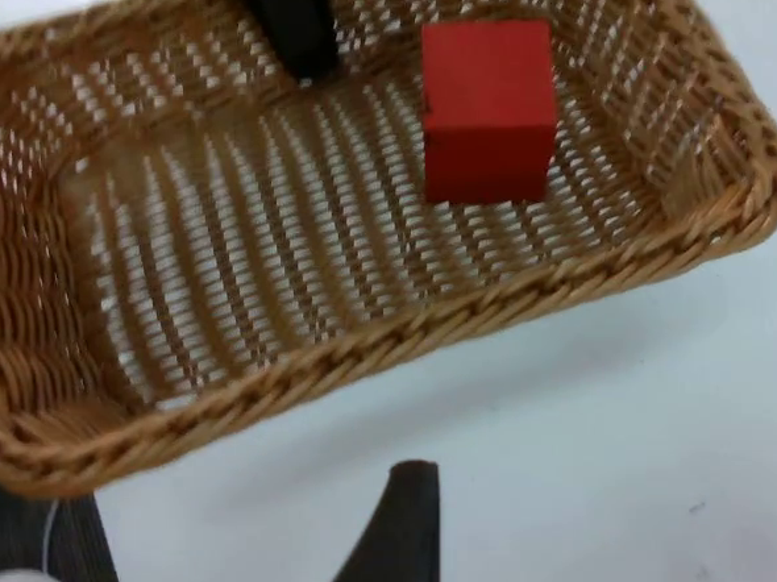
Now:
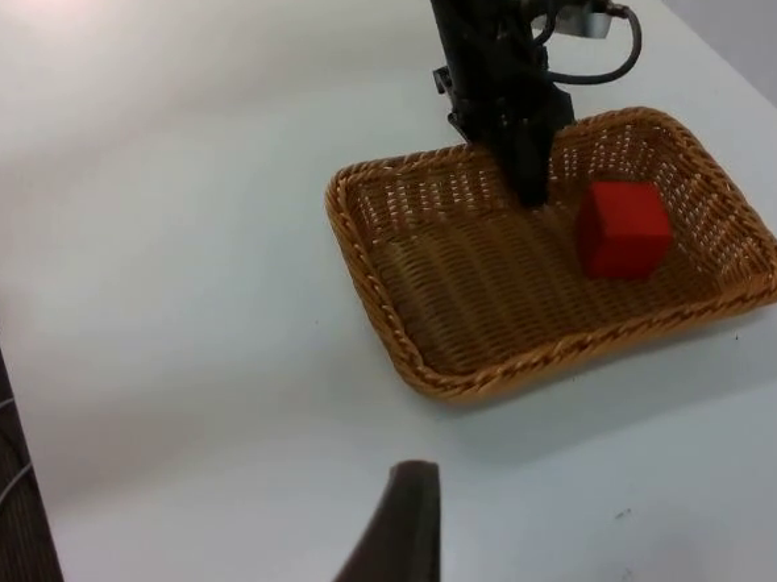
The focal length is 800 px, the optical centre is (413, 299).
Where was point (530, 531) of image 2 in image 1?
[597, 540]
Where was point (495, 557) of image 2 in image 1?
[562, 569]
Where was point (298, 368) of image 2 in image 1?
hidden
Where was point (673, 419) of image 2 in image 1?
[749, 415]
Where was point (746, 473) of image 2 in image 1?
out of view
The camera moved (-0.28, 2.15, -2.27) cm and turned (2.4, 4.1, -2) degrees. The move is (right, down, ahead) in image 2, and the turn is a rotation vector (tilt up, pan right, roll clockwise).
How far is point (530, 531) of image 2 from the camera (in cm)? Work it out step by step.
In image 1: (597, 540)
Lens distortion: small
With the camera's turn undone = (597, 540) rotated by (-2.4, -4.1, 2) degrees = (531, 579)
Shift in y = 579 - 531 = 48 px
Pixels from centre = 579 - 299 = 280 px
Depth = (focal length × move down - pixels from centre × move ahead) / shift = (800 × 2.15 - 280 × (-2.27)) / 48 = (1720 - (-635.6)) / 48 = 2355.6 / 48 = 49.1 cm
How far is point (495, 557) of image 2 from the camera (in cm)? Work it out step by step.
In image 1: (562, 569)
Lens distortion: small
With the camera's turn undone = (562, 569) rotated by (-2.4, -4.1, 2) degrees = (495, 608)
Shift in y = 608 - 557 = 51 px
Pixels from centre = 608 - 299 = 309 px
Depth = (focal length × move down - pixels from centre × move ahead) / shift = (800 × 2.15 - 309 × (-2.27)) / 51 = (1720 - (-701.43)) / 51 = 2421.43 / 51 = 47.5 cm
